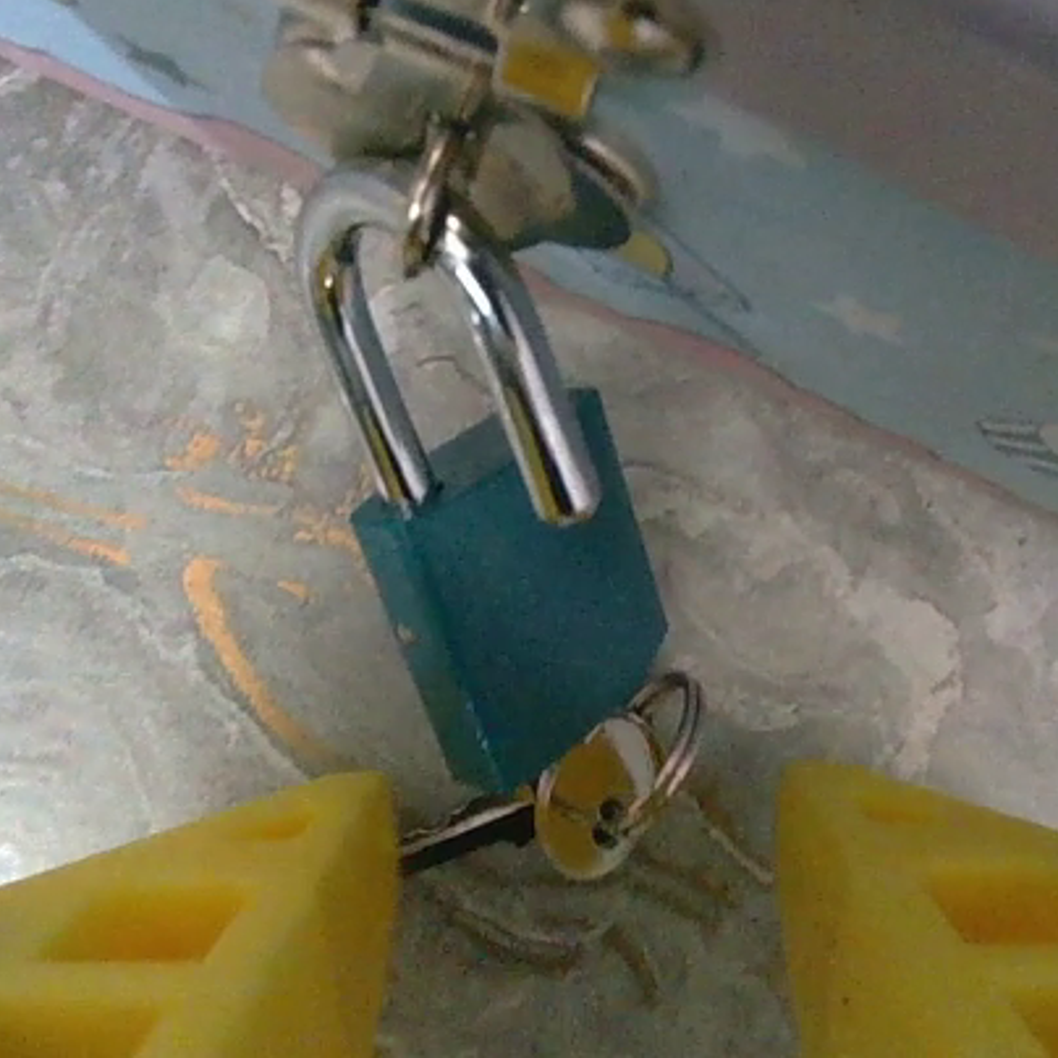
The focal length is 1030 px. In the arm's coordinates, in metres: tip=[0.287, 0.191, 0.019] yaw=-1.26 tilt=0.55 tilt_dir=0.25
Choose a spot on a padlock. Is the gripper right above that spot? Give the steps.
Padlock: pixel (504, 548)
Spot straight below the gripper: (585, 816)
Gap right in the picture ≈ -0.007 m
Gap up in the picture ≈ 0.025 m
Picture right, in the arm's axes = (cos(yaw), sin(yaw)) = (cos(-1.26), sin(-1.26)) = (0.306, -0.952)
Picture up, in the arm's axes = (-sin(yaw), cos(yaw)) = (0.952, 0.306)
Move = gap right × picture right + gap up × picture up = -0.007 × (0.306, -0.952) + 0.025 × (0.952, 0.306) = (0.022, 0.014) m
Goal = tip + move = (0.287, 0.191) + (0.022, 0.014) = (0.309, 0.205) m
Length of the move = √(0.022² + 0.014²) = 0.026 m
Lined up (within 0.02 m)? 0.026 ≥ 0.02, so no
